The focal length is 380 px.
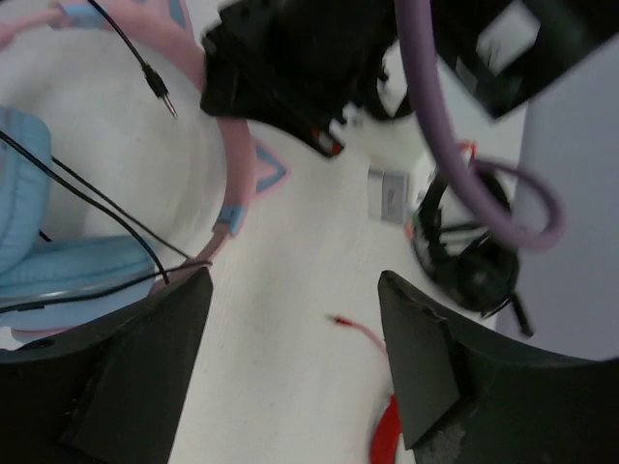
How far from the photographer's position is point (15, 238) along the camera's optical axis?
0.555 feet

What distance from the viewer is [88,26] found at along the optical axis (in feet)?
0.759

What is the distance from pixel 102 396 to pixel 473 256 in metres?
0.462

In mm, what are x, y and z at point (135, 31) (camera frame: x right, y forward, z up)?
(-109, 234, 129)

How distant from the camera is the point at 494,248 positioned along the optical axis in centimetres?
50.7

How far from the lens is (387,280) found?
133 millimetres

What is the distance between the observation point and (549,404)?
1.89 inches

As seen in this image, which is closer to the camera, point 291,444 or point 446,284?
point 291,444

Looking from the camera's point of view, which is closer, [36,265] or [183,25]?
[36,265]

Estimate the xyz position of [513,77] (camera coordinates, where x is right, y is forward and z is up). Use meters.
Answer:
(0.077, 0.141, 0.060)

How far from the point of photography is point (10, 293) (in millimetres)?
172

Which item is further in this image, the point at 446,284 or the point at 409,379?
the point at 446,284

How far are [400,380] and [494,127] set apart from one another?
1.956 feet

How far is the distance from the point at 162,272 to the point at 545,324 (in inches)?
21.51

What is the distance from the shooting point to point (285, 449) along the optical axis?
37.4 centimetres

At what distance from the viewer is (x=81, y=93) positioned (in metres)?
0.272

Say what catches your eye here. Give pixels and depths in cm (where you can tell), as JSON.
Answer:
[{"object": "cup", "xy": [58, 261], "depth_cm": 18.5}, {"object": "band", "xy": [237, 164]}]

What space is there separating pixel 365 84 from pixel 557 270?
0.489 m
